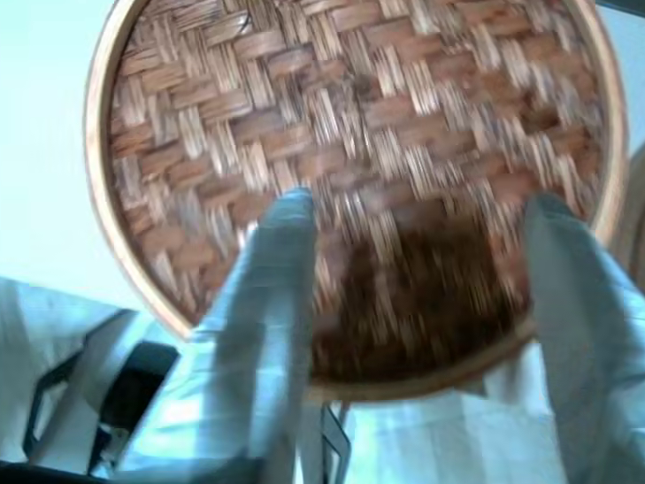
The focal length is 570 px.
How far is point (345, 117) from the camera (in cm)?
29.9
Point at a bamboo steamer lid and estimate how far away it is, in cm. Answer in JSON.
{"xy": [351, 93], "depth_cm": 29.9}
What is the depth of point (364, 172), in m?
0.298
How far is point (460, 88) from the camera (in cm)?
29.4
